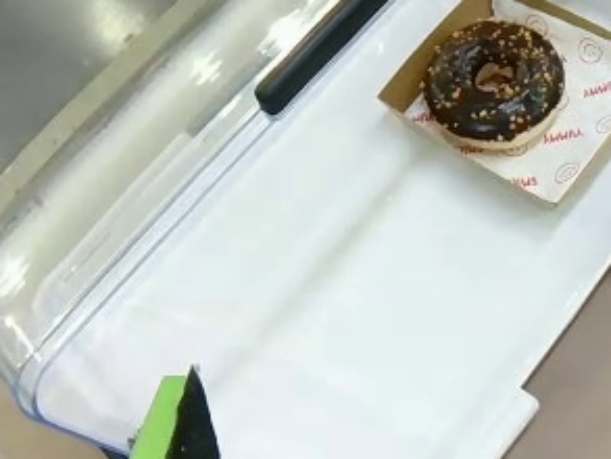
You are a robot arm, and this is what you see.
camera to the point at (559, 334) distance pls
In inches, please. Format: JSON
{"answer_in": 16.2}
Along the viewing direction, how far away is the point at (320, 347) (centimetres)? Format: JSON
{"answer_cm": 46.2}
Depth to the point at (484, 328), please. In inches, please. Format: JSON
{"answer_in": 17.2}
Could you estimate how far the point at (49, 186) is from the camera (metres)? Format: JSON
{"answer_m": 0.340}
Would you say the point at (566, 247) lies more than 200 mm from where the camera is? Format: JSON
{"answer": true}
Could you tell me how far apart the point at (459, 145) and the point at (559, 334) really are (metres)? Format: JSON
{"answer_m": 0.139}
